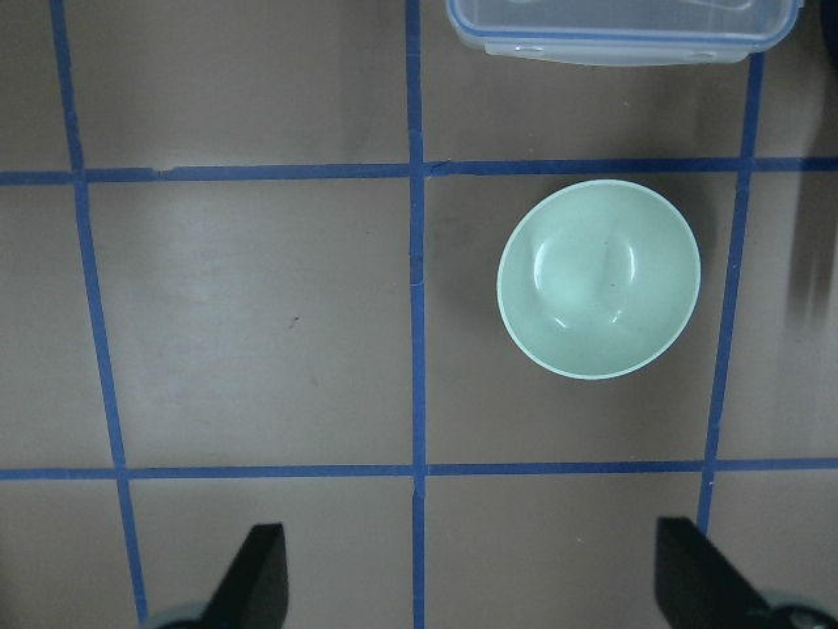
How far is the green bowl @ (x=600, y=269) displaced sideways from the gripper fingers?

right by 0.120 m

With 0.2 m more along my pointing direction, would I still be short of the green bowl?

yes

